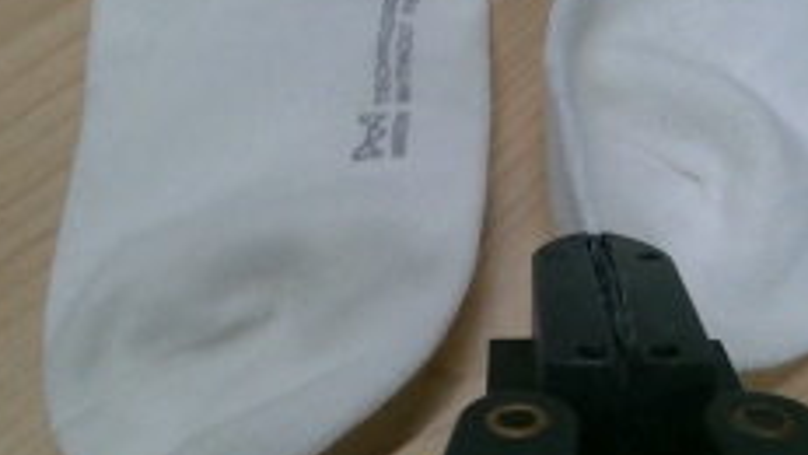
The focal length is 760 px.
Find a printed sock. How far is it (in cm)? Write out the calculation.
Location: (274, 225)
Edge pixels: (76, 171), (482, 186)
Span in pixels = sqrt((482 - 76)^2 + (186 - 171)^2) = 406 px
Actual span ≈ 7.9 cm
Distance = focal length * actual span / span in pixels = 760 * 7.9 / 406 = 14.8 cm
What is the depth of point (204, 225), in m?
0.14
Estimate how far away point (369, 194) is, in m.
0.14
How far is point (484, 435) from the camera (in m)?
0.07
